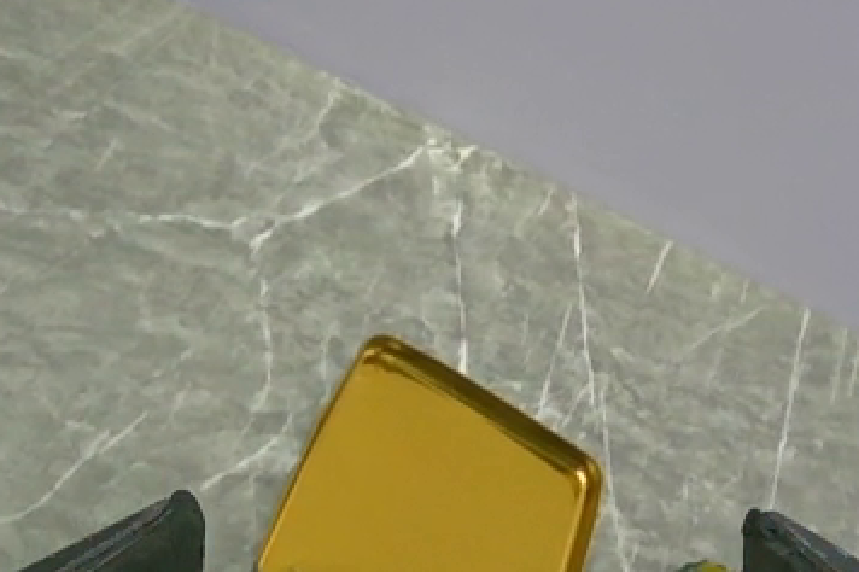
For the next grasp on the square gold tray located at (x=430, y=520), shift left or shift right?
Left
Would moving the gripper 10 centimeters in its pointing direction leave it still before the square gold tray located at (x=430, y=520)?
Yes
